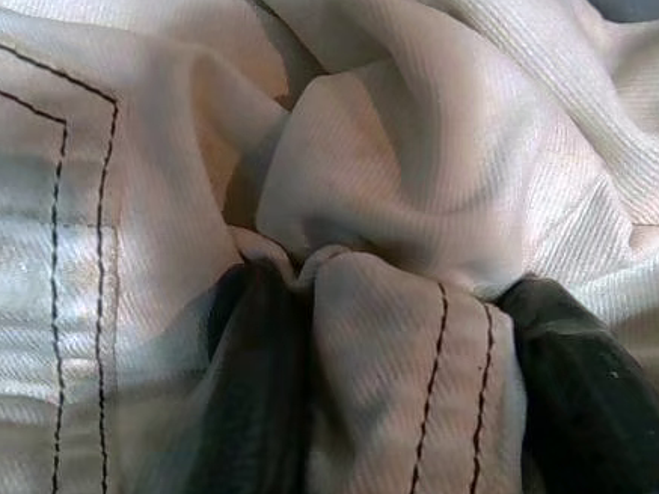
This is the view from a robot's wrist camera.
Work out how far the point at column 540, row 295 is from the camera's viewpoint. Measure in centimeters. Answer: 8 cm.
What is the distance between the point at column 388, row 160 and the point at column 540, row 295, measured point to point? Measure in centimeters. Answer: 3 cm.
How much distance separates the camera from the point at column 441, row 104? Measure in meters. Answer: 0.09 m.
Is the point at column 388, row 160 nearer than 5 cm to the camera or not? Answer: Nope.
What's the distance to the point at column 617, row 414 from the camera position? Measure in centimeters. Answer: 6 cm.
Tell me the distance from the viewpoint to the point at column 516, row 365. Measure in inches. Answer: 3 in.
